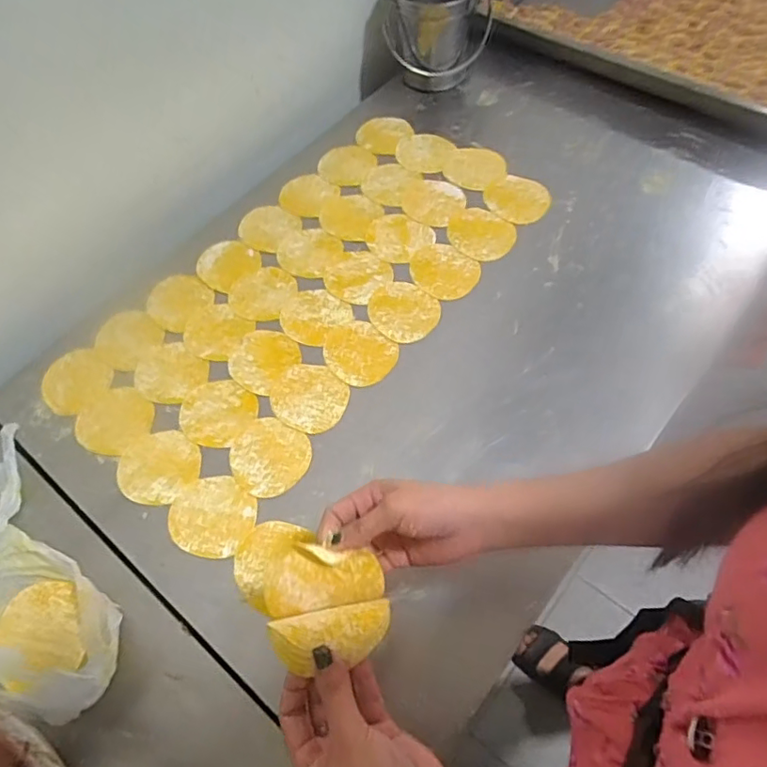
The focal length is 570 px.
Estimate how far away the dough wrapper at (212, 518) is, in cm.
56.3
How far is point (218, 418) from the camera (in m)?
0.62
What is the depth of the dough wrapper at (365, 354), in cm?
65.0
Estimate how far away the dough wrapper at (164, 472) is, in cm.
59.4
